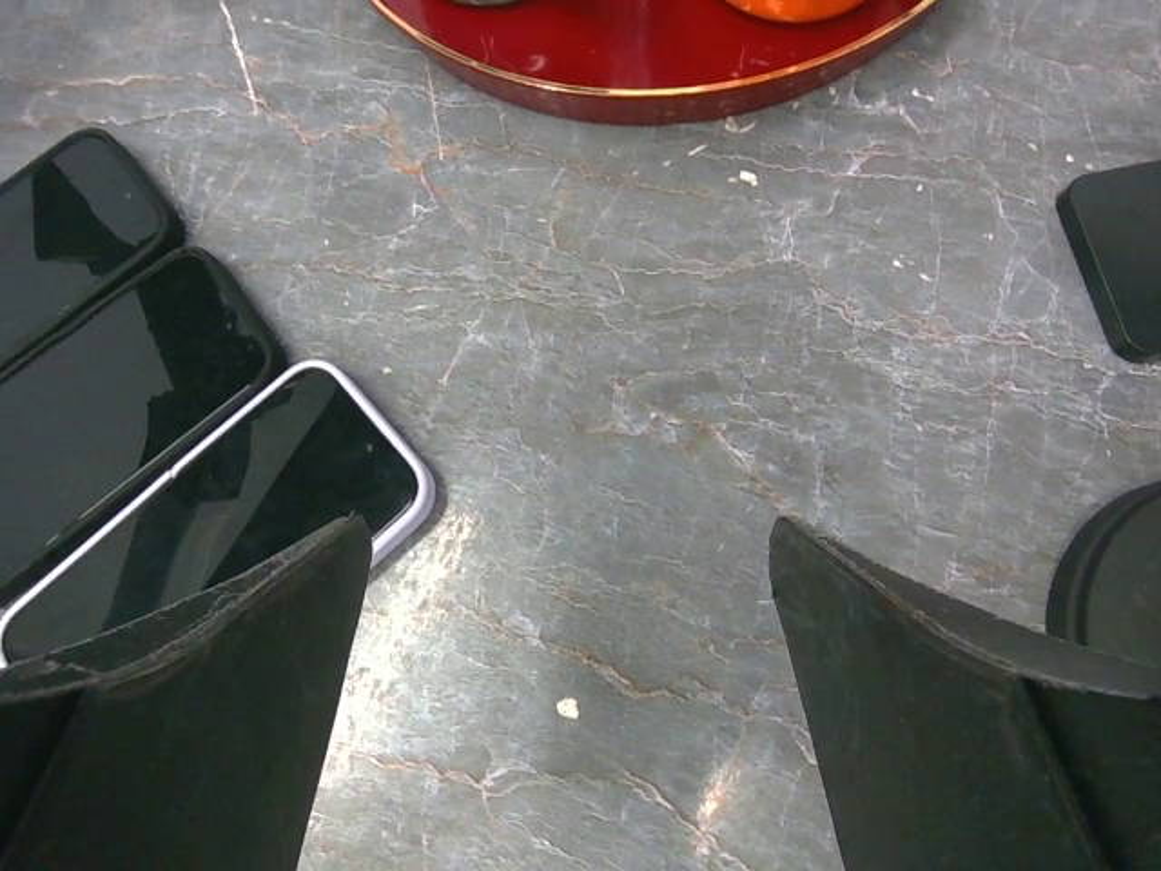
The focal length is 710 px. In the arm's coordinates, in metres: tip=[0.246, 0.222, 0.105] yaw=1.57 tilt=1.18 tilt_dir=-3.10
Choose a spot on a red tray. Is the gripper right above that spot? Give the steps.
Red tray: at (619, 62)
Going straight down, the gripper lands at: (600, 583)
Error right in the picture ≈ 0.013 m
Error up in the picture ≈ 0.206 m
Picture right, in the arm's axes = (cos(yaw), sin(yaw)) = (cos(1.57), sin(1.57)) = (0.001, 1.000)
Picture up, in the arm's axes = (-sin(yaw), cos(yaw)) = (-1.000, 0.001)
Move = error right × picture right + error up × picture up = 0.013 × (0.001, 1.000) + 0.206 × (-1.000, 0.001) = (-0.206, 0.013) m
New position = tip + move = (0.246, 0.222) + (-0.206, 0.013) = (0.040, 0.235) m
Distance to move = √((-0.206)² + 0.013²) = 0.206 m
Lined up (within 0.02 m)? 0.206 ≥ 0.02, so no
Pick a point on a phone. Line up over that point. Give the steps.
Phone: at (309, 458)
Going straight down, the gripper lands at: (600, 583)
Error right in the picture ≈ -0.099 m
Error up in the picture ≈ 0.044 m
Picture right, in the arm's axes = (cos(yaw), sin(yaw)) = (cos(1.57), sin(1.57)) = (0.001, 1.000)
Picture up, in the arm's axes = (-sin(yaw), cos(yaw)) = (-1.000, 0.001)
Move = error right × picture right + error up × picture up = -0.099 × (0.001, 1.000) + 0.044 × (-1.000, 0.001) = (-0.044, -0.099) m
New position = tip + move = (0.246, 0.222) + (-0.044, -0.099) = (0.202, 0.123) m
Distance to move = √((-0.044)² + (-0.099)²) = 0.108 m
Lined up before moving (within 0.02 m)? 0.108 ≥ 0.02, so no
